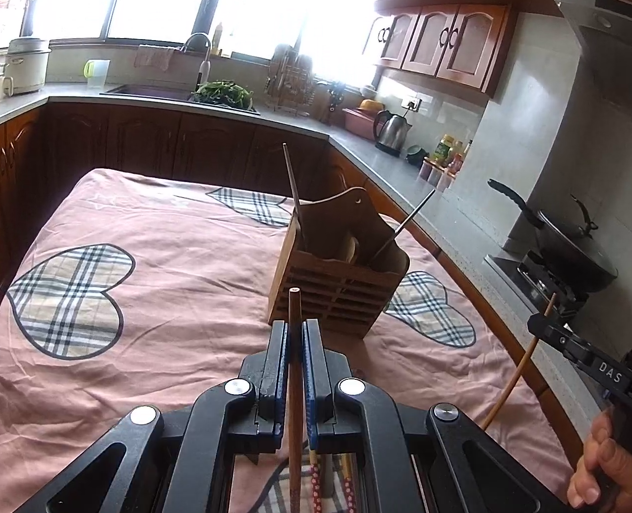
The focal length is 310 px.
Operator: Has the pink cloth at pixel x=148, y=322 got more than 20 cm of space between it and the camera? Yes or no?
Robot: yes
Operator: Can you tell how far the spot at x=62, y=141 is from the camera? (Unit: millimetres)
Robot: approximately 994 mm
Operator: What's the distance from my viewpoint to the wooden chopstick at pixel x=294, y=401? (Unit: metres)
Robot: approximately 0.113 m
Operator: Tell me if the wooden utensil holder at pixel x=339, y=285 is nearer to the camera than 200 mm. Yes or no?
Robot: no
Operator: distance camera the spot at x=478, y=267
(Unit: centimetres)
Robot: approximately 66.2 cm
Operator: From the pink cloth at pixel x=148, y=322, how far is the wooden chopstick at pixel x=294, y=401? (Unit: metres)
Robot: approximately 0.270 m
